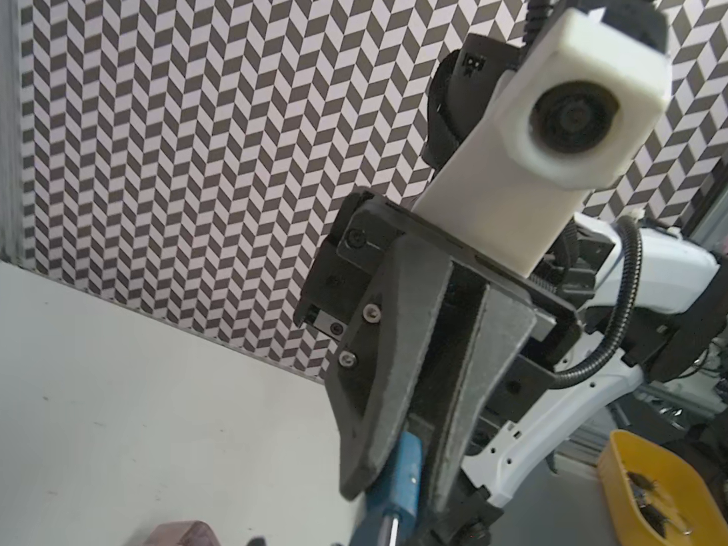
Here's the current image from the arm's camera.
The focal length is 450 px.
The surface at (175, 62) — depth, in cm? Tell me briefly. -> The surface at (175, 62) is at a depth of 63.4 cm.
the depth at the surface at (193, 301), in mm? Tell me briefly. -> The distance between the lens and the surface at (193, 301) is 785 mm.
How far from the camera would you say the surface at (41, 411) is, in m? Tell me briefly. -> The z-distance from the camera to the surface at (41, 411) is 0.500 m.
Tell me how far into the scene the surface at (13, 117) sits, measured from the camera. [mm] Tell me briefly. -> The depth of the surface at (13, 117) is 658 mm.
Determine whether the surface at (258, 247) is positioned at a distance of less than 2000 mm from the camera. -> yes
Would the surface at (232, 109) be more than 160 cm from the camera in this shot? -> no
